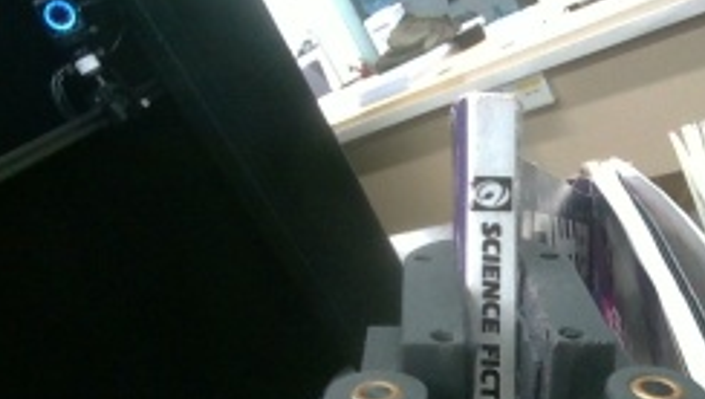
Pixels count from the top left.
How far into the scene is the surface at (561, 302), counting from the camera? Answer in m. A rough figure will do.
That's 0.08 meters.
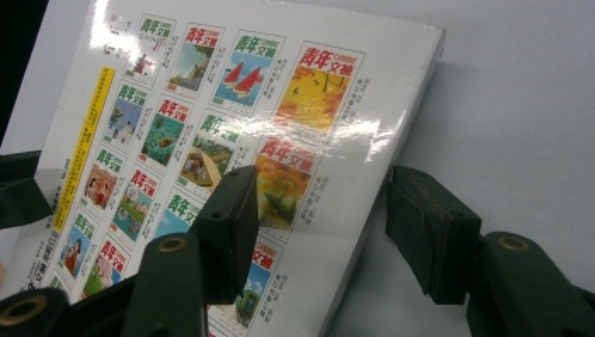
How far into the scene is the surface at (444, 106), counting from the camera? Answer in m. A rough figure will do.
That's 0.11 meters.
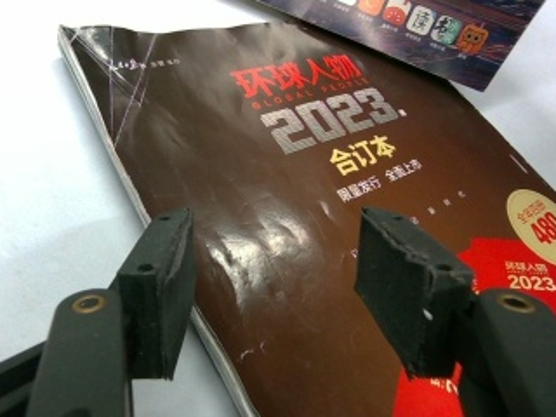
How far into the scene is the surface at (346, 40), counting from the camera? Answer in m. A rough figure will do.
That's 0.22 meters.
